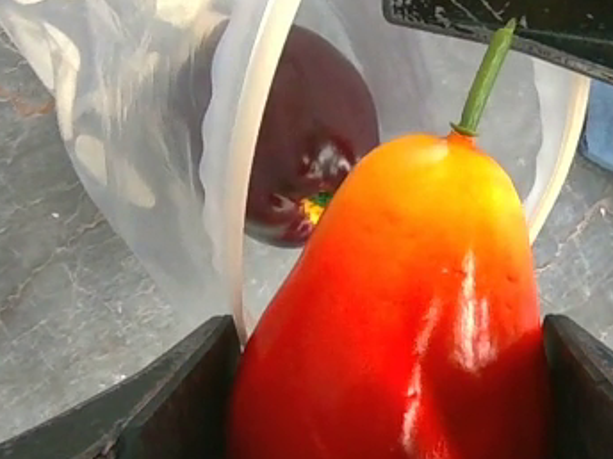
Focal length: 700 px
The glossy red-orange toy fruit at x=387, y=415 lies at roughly 10.7 cm from the camera.
